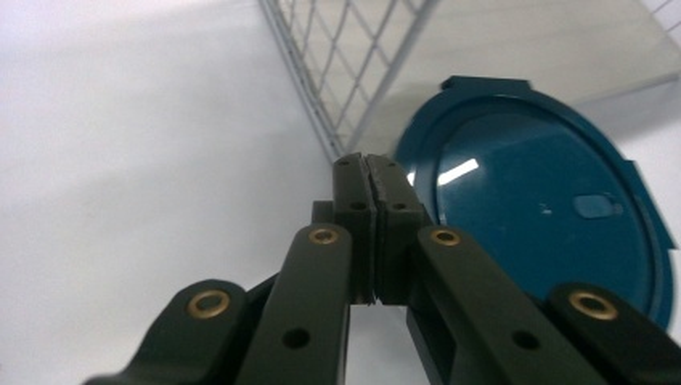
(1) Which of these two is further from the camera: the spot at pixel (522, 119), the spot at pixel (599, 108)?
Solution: the spot at pixel (599, 108)
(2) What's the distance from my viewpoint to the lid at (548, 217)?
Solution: 15.8 cm
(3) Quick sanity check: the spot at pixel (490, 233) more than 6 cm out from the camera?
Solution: yes
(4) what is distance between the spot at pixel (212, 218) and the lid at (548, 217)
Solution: 16.6 cm
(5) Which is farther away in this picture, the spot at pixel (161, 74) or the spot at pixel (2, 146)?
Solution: the spot at pixel (161, 74)
